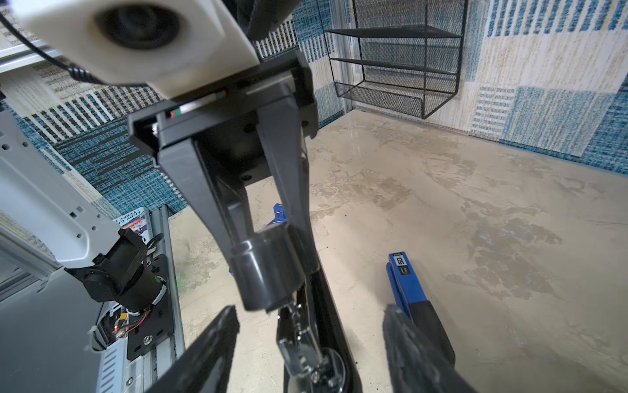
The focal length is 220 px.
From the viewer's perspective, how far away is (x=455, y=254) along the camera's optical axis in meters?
0.340

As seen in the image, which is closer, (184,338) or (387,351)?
(387,351)

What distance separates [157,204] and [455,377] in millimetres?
784

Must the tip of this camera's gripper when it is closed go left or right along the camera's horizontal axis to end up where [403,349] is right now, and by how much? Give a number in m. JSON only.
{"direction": "right", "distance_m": 0.033}

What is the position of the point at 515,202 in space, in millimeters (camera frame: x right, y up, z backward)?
(351, -14, -379)

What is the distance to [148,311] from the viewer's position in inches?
15.42

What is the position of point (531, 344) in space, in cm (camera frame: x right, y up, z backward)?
(24.6, -15.8, -24.6)

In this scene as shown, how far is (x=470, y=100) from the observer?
533mm

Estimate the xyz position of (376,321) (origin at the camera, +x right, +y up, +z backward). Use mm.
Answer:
(90, -163, -301)

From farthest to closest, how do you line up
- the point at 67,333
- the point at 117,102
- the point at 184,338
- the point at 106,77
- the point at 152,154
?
the point at 117,102, the point at 67,333, the point at 184,338, the point at 152,154, the point at 106,77

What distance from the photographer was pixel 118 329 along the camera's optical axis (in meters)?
0.387

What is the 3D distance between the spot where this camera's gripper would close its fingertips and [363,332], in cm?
24.7

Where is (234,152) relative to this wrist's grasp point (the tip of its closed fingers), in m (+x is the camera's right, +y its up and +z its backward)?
(-0.045, 0.074, -0.039)

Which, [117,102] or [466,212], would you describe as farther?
[117,102]

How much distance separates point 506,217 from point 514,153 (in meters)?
0.184

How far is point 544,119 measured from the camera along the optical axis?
1.446 feet

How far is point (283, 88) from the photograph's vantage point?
0.110 m

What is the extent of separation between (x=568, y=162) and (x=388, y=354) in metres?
0.561

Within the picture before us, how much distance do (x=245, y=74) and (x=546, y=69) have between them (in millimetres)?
577

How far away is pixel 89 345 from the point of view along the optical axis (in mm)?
384

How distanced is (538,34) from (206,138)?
1.948 feet

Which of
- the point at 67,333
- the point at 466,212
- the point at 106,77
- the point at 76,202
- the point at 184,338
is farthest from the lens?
the point at 67,333

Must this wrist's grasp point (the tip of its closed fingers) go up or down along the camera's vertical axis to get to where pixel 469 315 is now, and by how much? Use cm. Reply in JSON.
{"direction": "down", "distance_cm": 9.4}

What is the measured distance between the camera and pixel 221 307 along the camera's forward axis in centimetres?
37.9

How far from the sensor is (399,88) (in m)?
0.664

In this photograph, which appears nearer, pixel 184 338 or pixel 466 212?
pixel 184 338

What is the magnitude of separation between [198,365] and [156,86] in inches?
4.25
